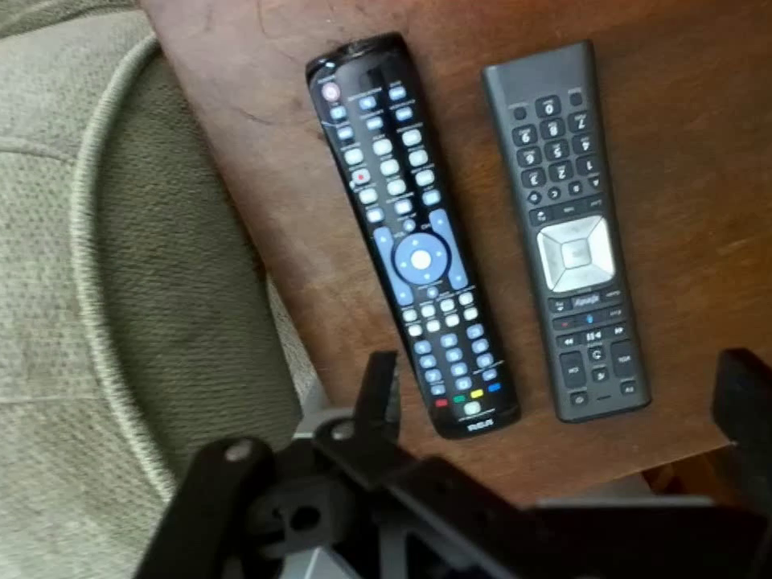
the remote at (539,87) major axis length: 19.6 centimeters.
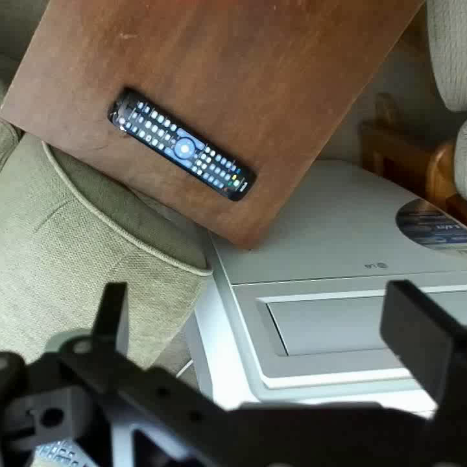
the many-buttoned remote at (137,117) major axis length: 21.0 centimeters.
